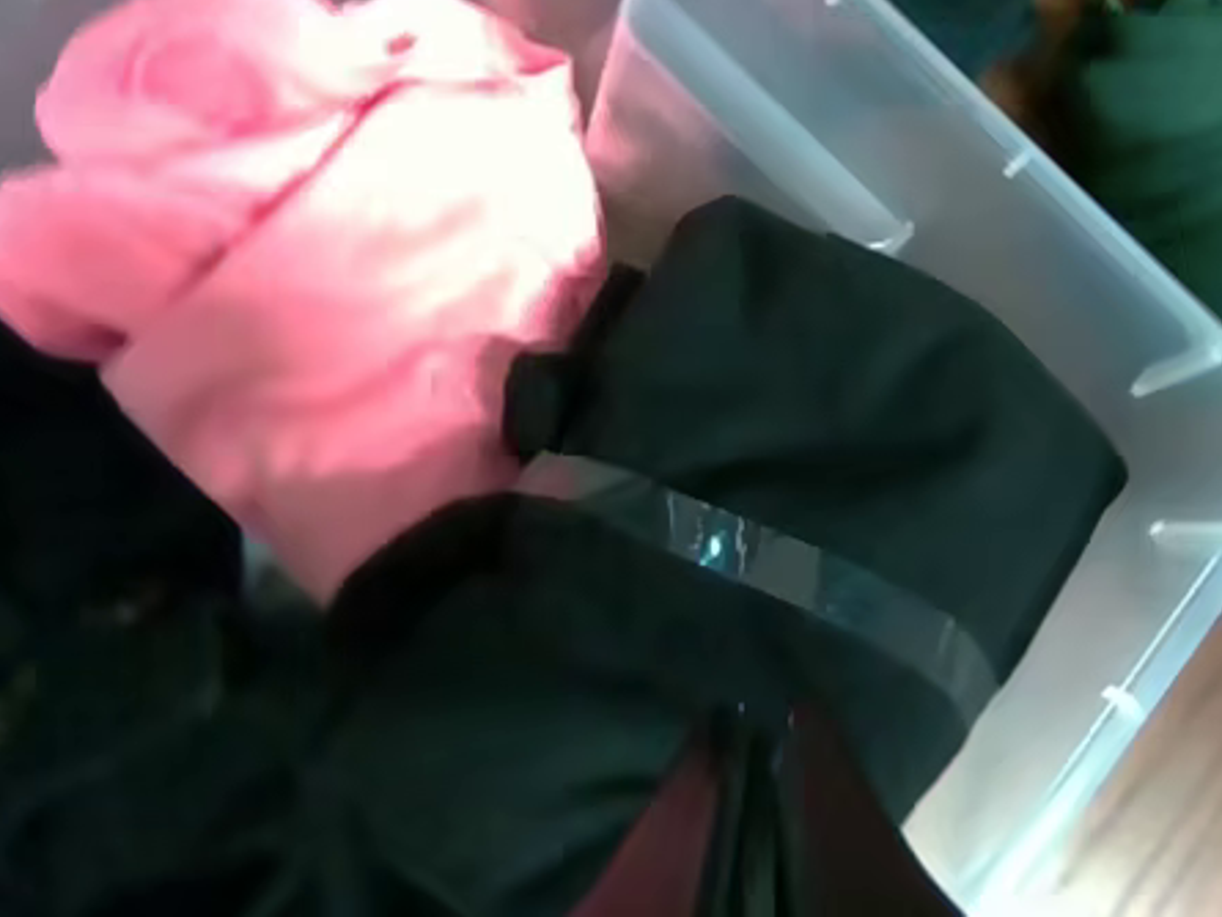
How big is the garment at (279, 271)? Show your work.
Real size ~ 14.2 cm
Endpoints: (141, 427), (501, 23)
Size in pixels = sqrt((501 - 141)**2 + (427 - 23)**2) = 541 px
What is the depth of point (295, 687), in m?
0.200
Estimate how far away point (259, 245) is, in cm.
20.5
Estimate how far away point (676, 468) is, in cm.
19.0
